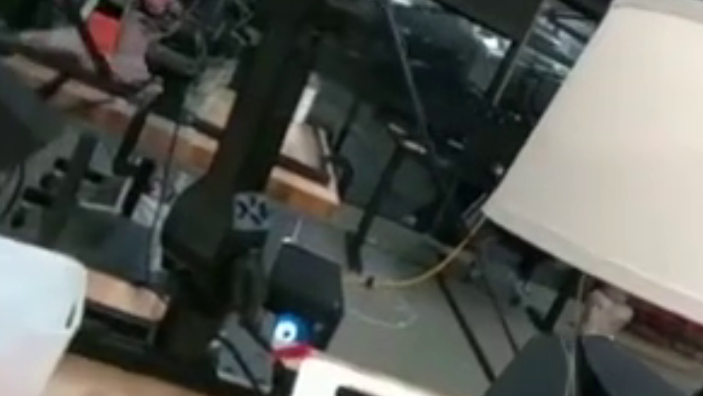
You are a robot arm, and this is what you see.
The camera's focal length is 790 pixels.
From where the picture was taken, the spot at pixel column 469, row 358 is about 3.38 m away.
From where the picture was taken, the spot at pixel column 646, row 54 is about 0.52 m away.
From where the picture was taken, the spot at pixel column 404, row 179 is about 3.95 m away.
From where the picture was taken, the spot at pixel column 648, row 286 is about 0.49 m away.
